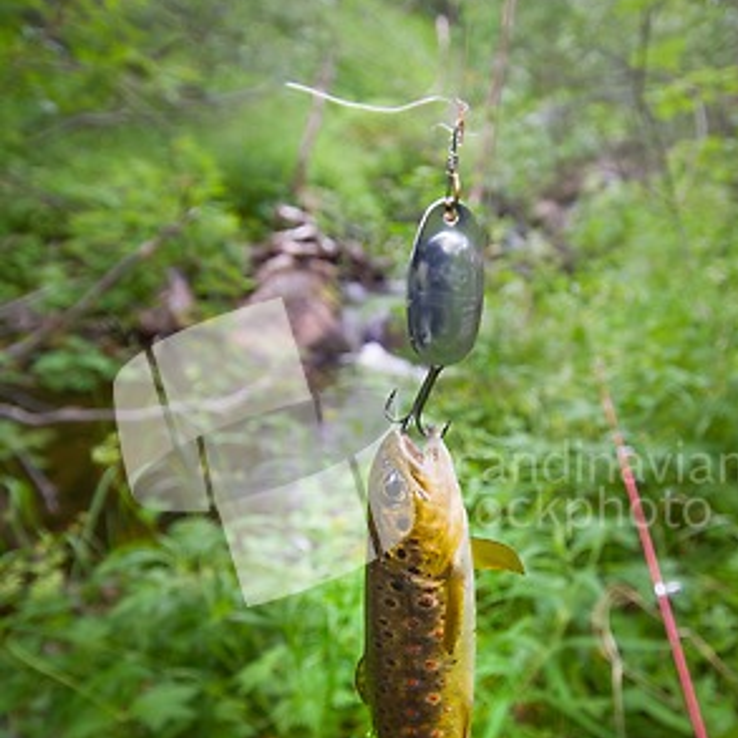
For the monofilament line @ (371,107) and the surface at (278,268), which is farther from the camera? Tell me briefly. -> Farther: the surface at (278,268)
What depth would a depth sensor at the camera report for the surface at (426,668)? [mm] Tell me briefly. -> I'd estimate 249 mm.
So how far away from us is the surface at (411,494) in this picture? [mm] Tell me briefly. -> It's about 235 mm away.
From the monofilament line @ (371,107), how far is the surface at (411,494)? [mm] Tell me briefly. -> 145 mm
